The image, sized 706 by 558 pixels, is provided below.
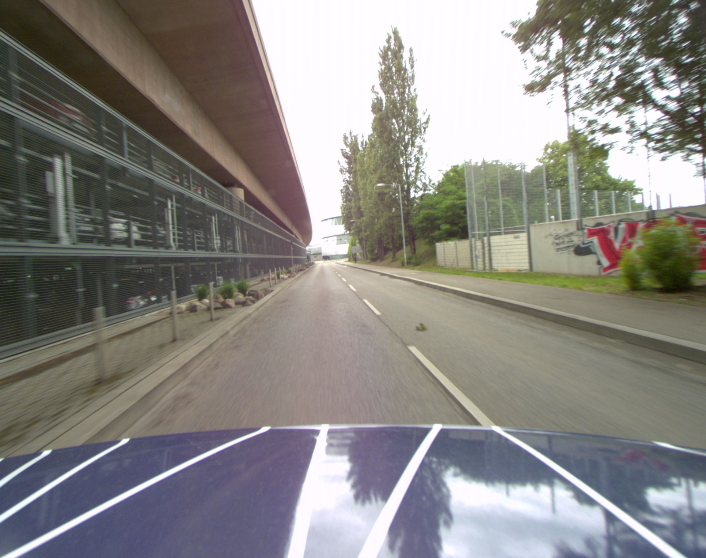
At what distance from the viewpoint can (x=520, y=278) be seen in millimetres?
17079

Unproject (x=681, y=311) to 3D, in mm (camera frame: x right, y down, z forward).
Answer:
(7090, 667, 7936)

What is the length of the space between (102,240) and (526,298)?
11.9m

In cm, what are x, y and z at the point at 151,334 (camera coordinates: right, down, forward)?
(-481, 132, 761)

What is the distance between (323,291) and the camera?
15.6 m

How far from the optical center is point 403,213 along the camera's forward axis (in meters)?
32.3

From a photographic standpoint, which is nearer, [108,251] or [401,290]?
[108,251]

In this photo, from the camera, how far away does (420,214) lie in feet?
112

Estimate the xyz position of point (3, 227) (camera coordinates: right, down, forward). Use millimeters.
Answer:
(-7180, -1056, 6173)

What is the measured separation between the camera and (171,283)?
1171 centimetres

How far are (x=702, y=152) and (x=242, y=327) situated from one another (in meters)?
11.4

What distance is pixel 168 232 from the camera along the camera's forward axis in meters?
11.7

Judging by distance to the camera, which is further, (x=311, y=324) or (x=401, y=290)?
(x=401, y=290)

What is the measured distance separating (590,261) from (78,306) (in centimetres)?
1924

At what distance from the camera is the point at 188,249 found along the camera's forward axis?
13.1 m

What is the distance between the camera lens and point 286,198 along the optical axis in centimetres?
4521

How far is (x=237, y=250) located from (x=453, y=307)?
15582mm

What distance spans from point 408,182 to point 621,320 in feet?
96.3

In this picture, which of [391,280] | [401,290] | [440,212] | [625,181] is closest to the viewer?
[401,290]

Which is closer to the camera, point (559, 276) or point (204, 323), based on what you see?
point (204, 323)

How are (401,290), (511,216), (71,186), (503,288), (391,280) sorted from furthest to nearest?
(511,216) → (391,280) → (401,290) → (503,288) → (71,186)

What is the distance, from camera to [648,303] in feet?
29.4

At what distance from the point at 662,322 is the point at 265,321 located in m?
8.34
